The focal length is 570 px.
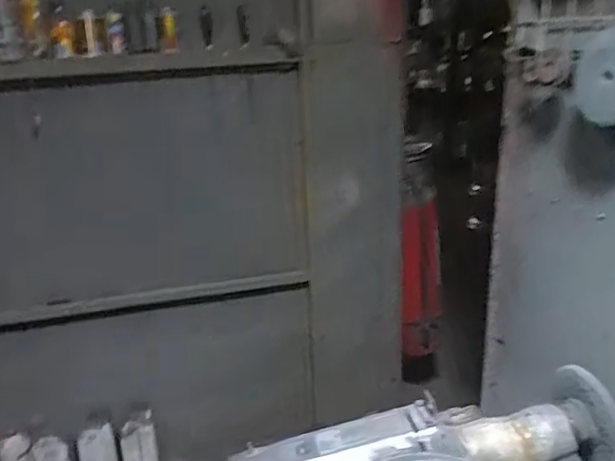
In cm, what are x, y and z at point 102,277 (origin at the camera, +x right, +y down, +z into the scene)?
(-60.1, 13.8, 163.8)

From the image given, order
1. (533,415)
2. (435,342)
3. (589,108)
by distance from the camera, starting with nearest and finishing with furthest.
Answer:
(533,415) < (589,108) < (435,342)

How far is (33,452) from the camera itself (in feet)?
4.630

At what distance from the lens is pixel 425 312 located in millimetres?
1780

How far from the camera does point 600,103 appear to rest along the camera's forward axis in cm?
71.5

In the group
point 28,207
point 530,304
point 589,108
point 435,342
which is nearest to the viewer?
point 589,108

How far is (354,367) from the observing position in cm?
185.1

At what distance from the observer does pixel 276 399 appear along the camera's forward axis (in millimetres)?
1879

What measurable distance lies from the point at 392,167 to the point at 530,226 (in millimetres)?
645

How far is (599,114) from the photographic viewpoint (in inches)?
28.40

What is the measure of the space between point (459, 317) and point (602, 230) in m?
1.040

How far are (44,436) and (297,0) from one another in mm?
1235

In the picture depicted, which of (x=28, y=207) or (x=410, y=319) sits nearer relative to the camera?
(x=28, y=207)

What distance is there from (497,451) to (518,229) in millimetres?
433

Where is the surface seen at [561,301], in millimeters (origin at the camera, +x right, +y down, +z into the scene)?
(398, 111, 906)

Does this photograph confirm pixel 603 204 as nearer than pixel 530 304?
Yes

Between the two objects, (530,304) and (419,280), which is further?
(419,280)

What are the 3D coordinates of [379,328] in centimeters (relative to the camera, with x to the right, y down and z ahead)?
(23.2, 31.9, 185.1)

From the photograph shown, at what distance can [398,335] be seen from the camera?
1.843 m

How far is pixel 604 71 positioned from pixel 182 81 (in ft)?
3.274

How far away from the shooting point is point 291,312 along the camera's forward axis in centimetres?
169.0

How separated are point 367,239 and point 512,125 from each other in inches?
32.38

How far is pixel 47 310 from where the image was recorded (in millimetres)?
1370
